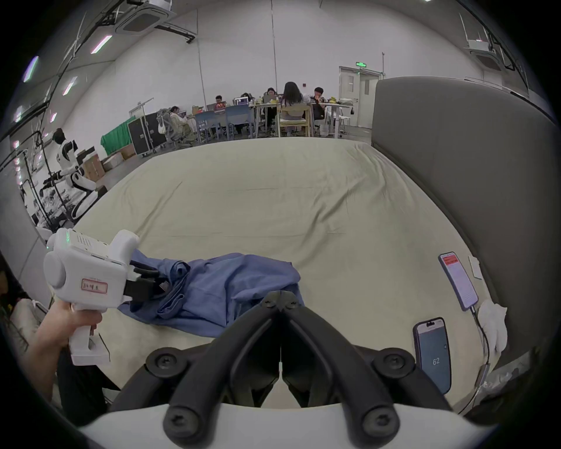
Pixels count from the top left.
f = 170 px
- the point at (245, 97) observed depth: 302.2 centimeters
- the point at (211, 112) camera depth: 272.3 centimeters
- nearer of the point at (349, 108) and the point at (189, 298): the point at (189, 298)
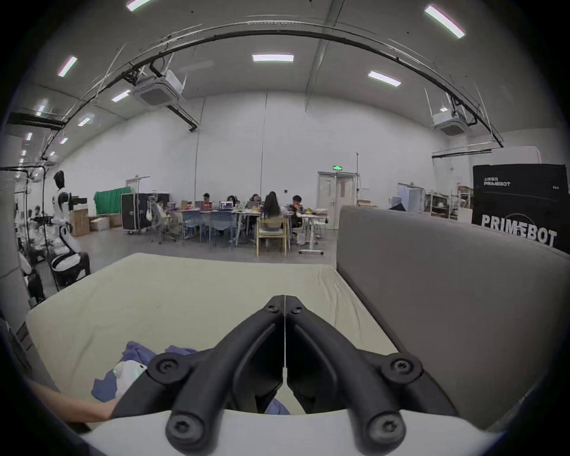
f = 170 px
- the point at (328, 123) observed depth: 562.7 centimeters
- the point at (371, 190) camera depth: 614.7 centimeters
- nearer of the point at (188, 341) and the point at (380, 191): the point at (188, 341)
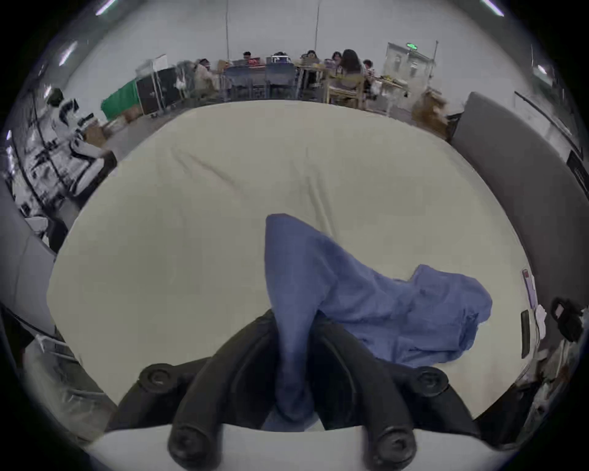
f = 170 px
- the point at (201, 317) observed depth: 22.8 centimeters
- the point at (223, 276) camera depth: 26.8 centimeters
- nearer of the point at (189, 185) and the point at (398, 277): the point at (398, 277)
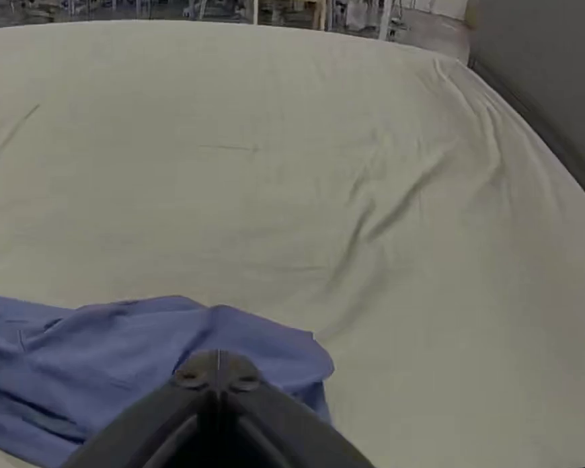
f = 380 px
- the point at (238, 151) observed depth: 54.9 centimeters
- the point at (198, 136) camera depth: 56.9 centimeters
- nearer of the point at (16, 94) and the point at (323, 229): the point at (323, 229)
